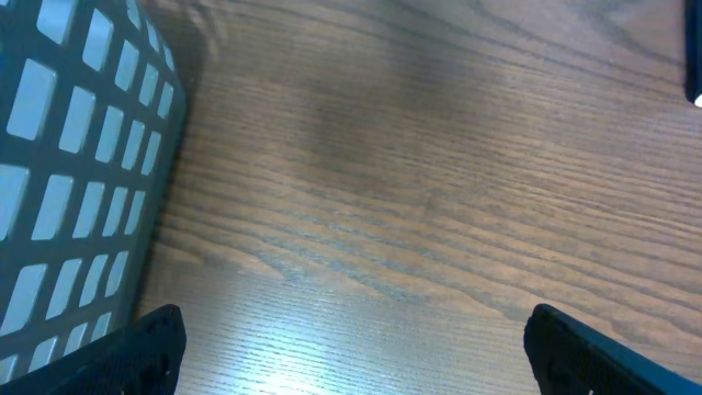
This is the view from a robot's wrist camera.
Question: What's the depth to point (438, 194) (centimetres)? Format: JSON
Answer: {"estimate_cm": 26.4}

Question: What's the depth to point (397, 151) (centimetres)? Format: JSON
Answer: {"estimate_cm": 26.7}

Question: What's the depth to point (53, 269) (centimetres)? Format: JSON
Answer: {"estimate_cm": 14.7}

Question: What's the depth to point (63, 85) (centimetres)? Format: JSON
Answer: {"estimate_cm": 13.2}

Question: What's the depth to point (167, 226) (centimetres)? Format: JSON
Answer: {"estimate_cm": 25.9}

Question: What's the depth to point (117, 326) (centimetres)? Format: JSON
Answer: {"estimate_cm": 22.1}

